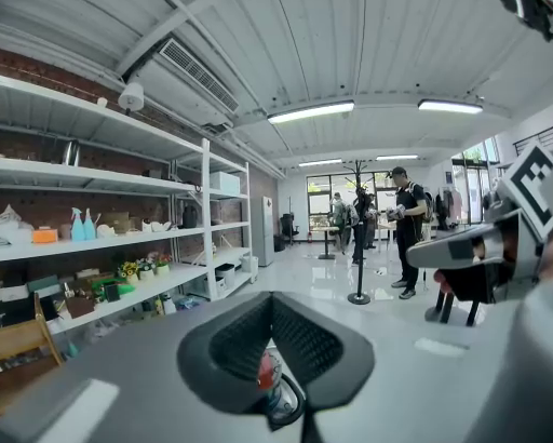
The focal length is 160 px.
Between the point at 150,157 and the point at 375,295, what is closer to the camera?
the point at 150,157

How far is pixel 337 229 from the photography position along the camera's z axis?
158.72 inches

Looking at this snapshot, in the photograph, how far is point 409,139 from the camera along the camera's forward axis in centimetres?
324.4

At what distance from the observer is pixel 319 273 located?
281.6 cm

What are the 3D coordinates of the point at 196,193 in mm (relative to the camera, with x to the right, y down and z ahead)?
(-880, -302, 1659)

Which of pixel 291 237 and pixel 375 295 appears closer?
pixel 375 295

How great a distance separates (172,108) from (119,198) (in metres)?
1.275

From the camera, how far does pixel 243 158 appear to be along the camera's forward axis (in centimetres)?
354.0

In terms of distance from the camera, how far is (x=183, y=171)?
1.947 metres

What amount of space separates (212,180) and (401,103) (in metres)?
2.821

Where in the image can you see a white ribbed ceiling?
[360, 26]

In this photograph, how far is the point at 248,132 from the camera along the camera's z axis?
10.165 ft

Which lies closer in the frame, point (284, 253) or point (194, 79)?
point (194, 79)

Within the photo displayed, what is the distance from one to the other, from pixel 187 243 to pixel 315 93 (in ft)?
9.276

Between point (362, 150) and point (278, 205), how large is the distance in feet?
11.192

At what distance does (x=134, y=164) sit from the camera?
1.314 metres

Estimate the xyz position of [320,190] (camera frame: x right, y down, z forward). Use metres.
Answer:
(1.611, -1.130, 5.852)

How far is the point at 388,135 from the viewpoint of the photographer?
3.193 meters
